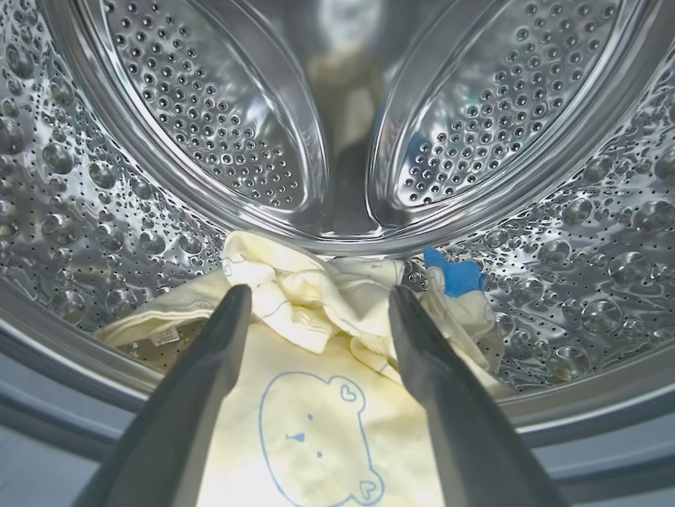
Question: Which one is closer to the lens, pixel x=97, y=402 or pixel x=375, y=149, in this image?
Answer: Pixel x=97, y=402

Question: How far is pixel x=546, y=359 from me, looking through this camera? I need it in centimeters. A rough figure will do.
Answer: ~26 centimeters

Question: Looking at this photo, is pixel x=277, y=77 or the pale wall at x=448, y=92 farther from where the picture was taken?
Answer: I can't spot any pale wall.

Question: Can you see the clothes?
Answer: Yes

